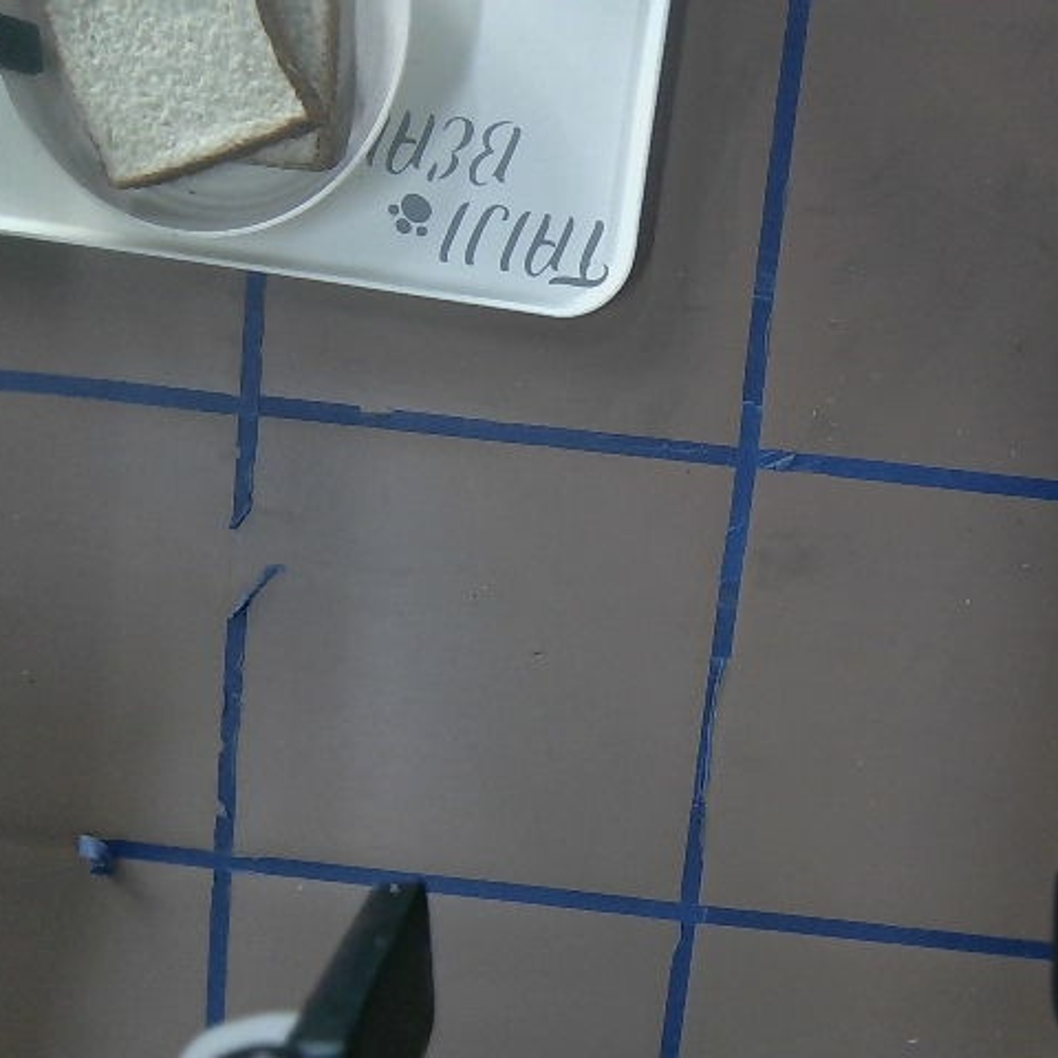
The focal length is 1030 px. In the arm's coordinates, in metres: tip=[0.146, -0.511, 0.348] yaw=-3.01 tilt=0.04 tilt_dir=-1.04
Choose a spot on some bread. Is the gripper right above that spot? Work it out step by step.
Bread: at (181, 87)
Spot straight below the gripper: (696, 591)
Error right in the picture ≈ -0.220 m
Error up in the picture ≈ 0.233 m
Picture right, in the arm's axes = (cos(yaw), sin(yaw)) = (cos(-3.01), sin(-3.01)) = (-0.991, -0.131)
Picture up, in the arm's axes = (-sin(yaw), cos(yaw)) = (0.131, -0.991)
Move = error right × picture right + error up × picture up = -0.220 × (-0.991, -0.131) + 0.233 × (0.131, -0.991) = (0.249, -0.202) m
New position = tip + move = (0.146, -0.511) + (0.249, -0.202) = (0.395, -0.713) m
Distance to move = √(0.249² + (-0.202)²) = 0.321 m
Lined up (within 0.02 m)? 0.321 ≥ 0.02, so no
